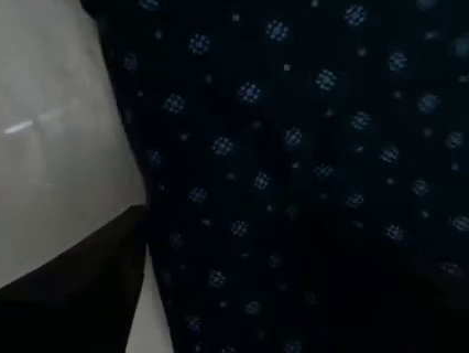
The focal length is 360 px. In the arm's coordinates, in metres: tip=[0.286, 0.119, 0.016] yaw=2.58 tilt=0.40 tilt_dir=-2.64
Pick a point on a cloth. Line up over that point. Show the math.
Cloth: at (325, 76)
Spot straight below the gripper: (222, 216)
Error right in the picture: about 0.028 m
Error up in the picture: about 0.042 m
Picture right, in the arm's axes = (cos(yaw), sin(yaw)) = (cos(2.58), sin(2.58)) = (-0.846, 0.533)
Picture up, in the arm's axes = (-sin(yaw), cos(yaw)) = (-0.533, -0.846)
Move = error right * picture right + error up * picture up = 0.028 * (-0.846, 0.533) + 0.042 * (-0.533, -0.846) = (-0.046, -0.021) m
New position = tip + move = (0.286, 0.119) + (-0.046, -0.021) = (0.240, 0.098) m
Distance to move = sqrt((-0.046)^2 + (-0.021)^2) = 0.051 m
Lined up before the move (within 0.02 m)? 0.051 >= 0.02, so no
